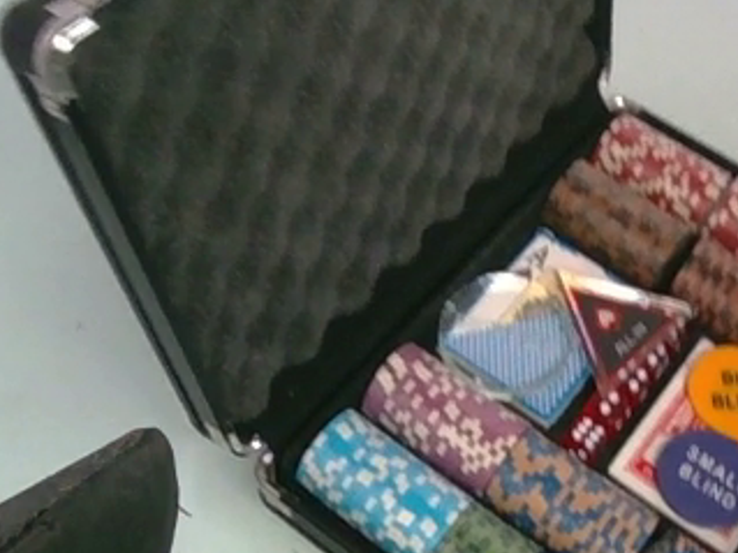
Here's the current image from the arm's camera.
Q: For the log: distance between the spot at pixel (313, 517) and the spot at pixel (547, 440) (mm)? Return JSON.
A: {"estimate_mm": 104}
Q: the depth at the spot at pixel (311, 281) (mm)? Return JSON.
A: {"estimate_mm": 427}
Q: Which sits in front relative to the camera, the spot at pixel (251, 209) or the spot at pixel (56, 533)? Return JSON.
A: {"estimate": "spot at pixel (56, 533)"}
